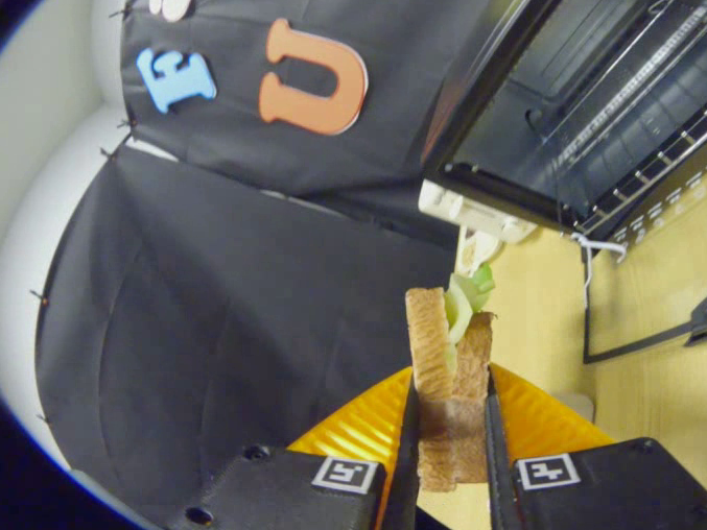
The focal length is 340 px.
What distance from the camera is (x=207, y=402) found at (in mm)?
776

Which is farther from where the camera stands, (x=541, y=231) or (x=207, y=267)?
(x=207, y=267)

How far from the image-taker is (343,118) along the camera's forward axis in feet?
2.465

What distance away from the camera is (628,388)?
0.586ft

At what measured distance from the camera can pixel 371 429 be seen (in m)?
0.095

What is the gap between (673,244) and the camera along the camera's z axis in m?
0.170

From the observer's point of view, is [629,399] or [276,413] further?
[276,413]

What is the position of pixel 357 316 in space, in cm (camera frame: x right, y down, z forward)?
(0.7, 15.3, 88.7)

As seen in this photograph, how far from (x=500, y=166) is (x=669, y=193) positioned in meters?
0.148

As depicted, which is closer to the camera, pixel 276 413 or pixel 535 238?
pixel 535 238

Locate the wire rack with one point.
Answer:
[678, 142]

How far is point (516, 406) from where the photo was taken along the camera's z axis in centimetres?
9.8

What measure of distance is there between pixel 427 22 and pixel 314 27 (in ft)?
0.857

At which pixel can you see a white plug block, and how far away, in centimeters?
[471, 214], 39.2 centimeters

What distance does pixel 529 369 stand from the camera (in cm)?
32.0

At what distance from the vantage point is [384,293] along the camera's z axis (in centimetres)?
90.8

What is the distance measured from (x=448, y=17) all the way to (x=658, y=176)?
0.523 m

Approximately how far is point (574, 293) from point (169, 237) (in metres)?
1.039

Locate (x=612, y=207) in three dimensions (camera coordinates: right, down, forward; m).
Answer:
(0.208, -0.053, 0.217)
